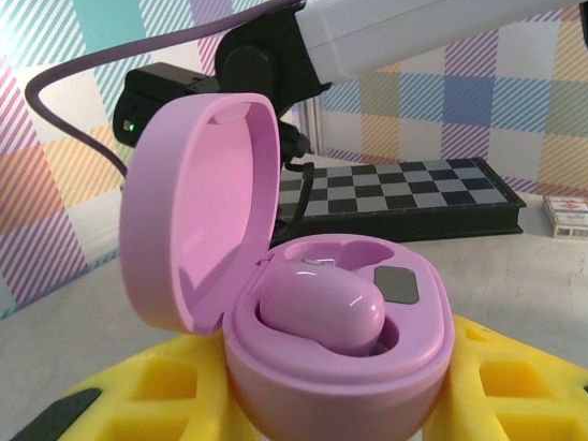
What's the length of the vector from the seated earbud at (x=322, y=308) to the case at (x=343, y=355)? The distance is about 0.8 centimeters.
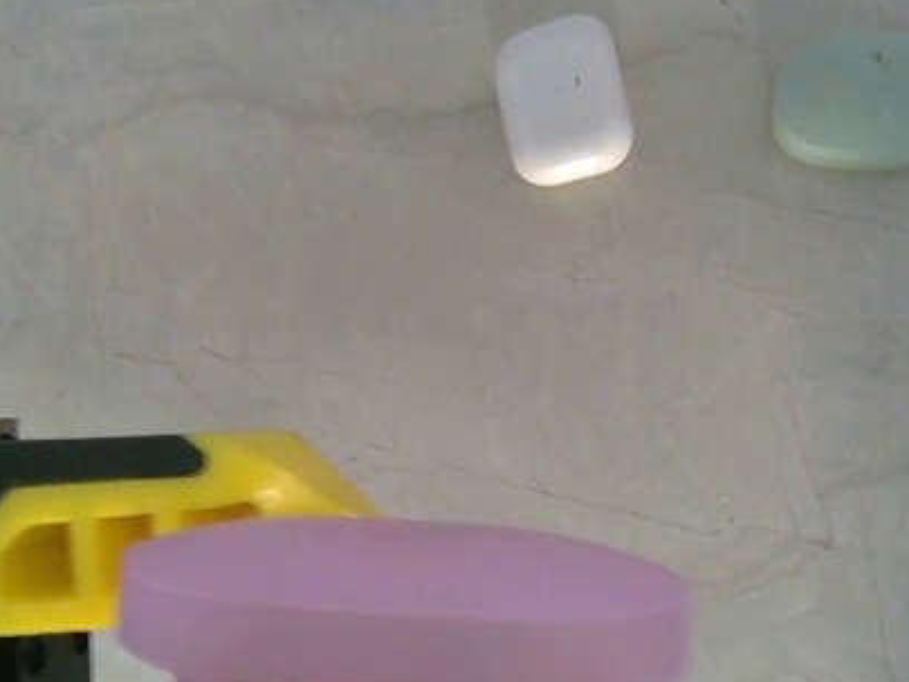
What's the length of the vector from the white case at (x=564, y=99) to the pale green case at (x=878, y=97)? The distance is about 10.0 centimeters.
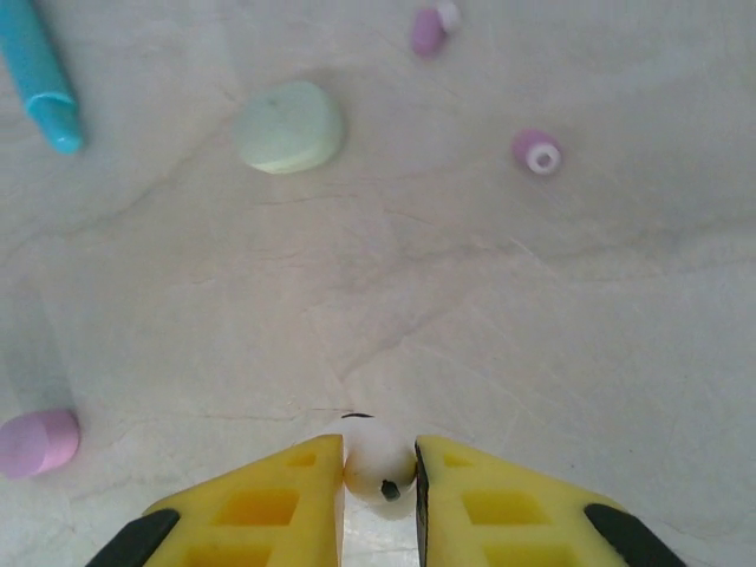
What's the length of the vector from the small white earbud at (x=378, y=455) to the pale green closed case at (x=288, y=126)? The distance is about 18.4 centimeters.
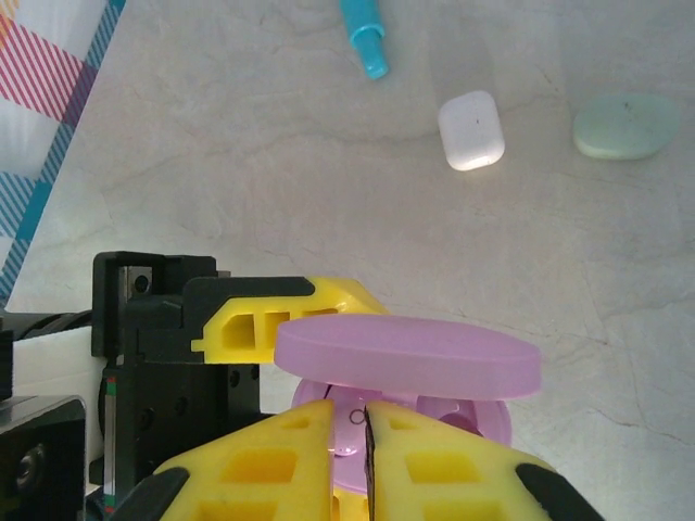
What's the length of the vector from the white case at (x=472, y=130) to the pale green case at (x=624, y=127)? The distance is about 9.8 centimeters.
